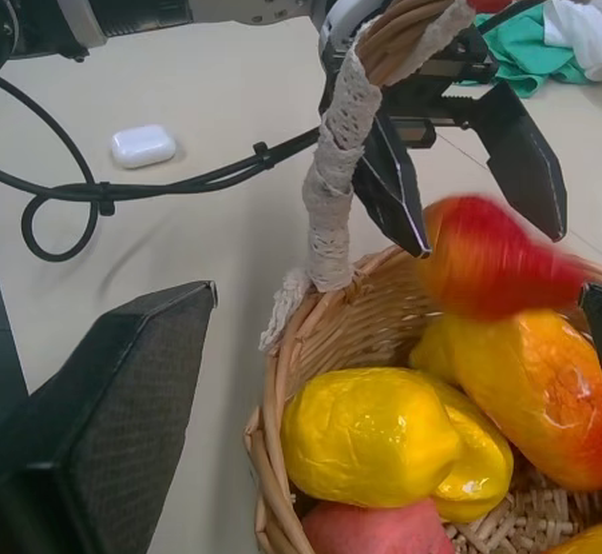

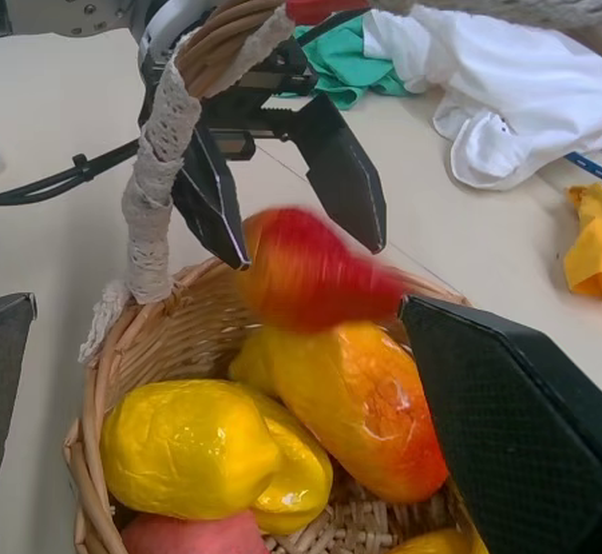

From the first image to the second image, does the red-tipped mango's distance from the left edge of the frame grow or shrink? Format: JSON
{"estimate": "shrink"}
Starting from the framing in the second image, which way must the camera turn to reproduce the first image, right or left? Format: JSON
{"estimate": "left"}
